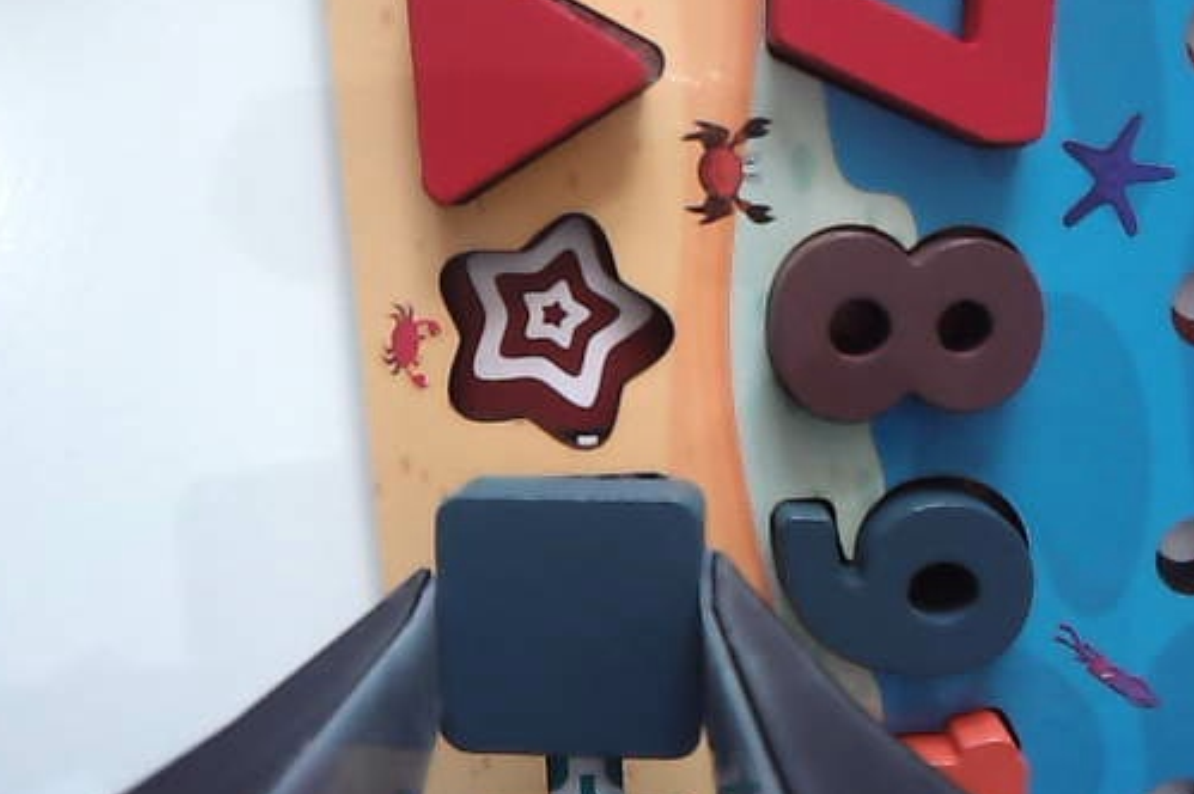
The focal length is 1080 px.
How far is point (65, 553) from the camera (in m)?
0.169
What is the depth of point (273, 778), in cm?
7.0
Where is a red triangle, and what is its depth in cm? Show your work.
Position in the image: (520, 65)
Endpoints: (414, 66), (652, 44)
Size in pixels = √((652 - 414)² + (66 - 44)²) = 239 px
Actual size ≈ 3.4 cm
Depth = focal length × actual size / size in pixels = 1080 × 3.4 / 239 = 15.4 cm
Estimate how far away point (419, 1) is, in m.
0.146
